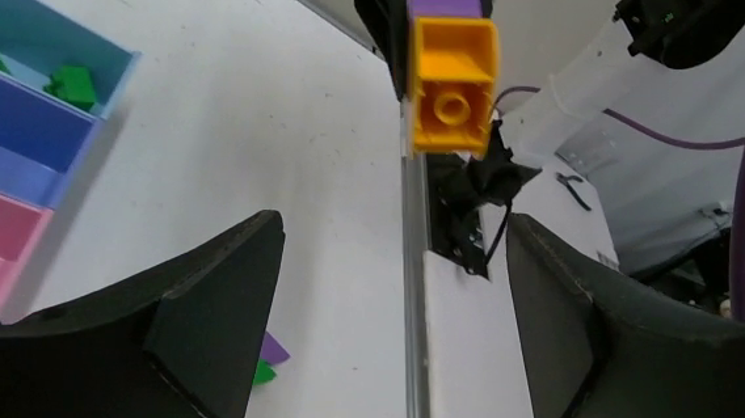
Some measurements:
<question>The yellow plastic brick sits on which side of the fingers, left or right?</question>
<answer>right</answer>
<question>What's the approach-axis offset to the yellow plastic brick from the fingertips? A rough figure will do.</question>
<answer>around 89 millimeters</answer>
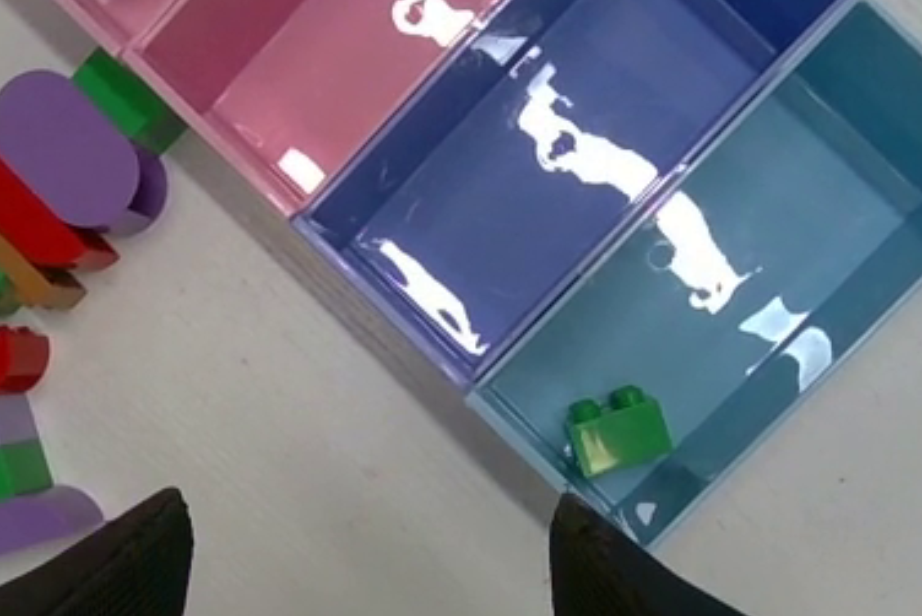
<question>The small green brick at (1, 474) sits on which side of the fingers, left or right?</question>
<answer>left</answer>
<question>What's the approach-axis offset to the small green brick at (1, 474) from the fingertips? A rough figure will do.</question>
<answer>around 120 millimeters</answer>
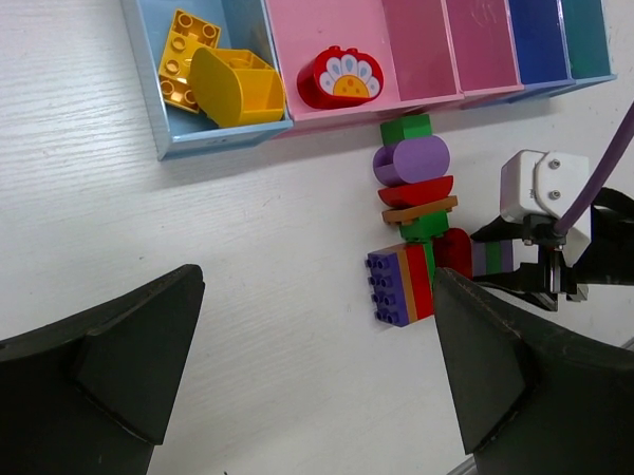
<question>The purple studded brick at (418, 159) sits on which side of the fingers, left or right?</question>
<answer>right</answer>
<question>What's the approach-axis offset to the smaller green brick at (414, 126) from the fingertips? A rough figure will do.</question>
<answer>around 216 millimeters</answer>
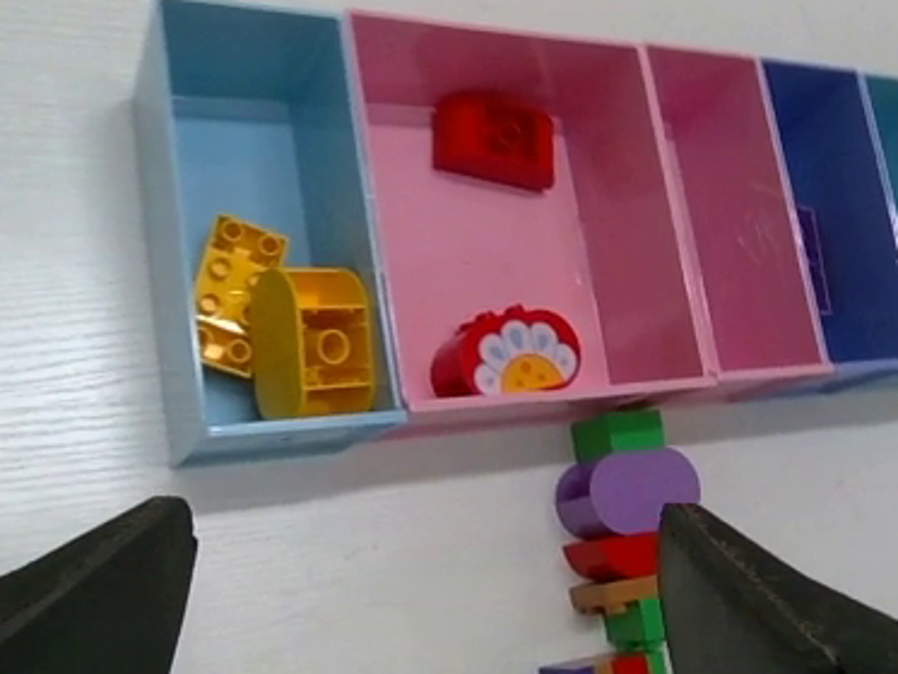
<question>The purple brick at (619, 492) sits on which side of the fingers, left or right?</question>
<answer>right</answer>
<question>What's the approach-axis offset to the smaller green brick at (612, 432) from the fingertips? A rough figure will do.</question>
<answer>around 193 millimeters</answer>
